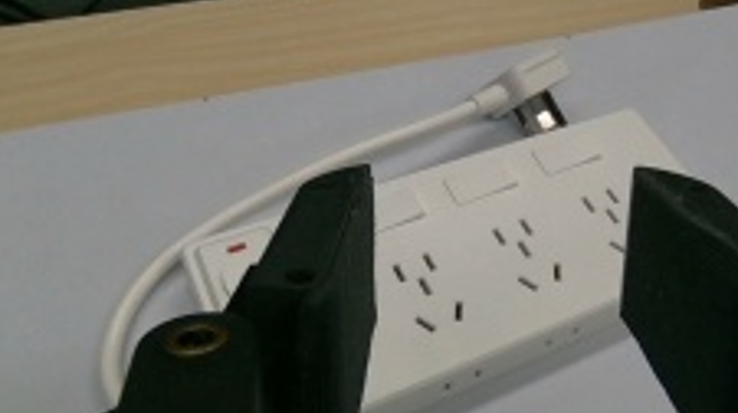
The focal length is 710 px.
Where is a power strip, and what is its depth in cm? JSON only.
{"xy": [496, 224], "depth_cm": 28.6}
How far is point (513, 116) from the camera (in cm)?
35.5
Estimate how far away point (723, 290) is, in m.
0.085
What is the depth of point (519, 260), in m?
0.277
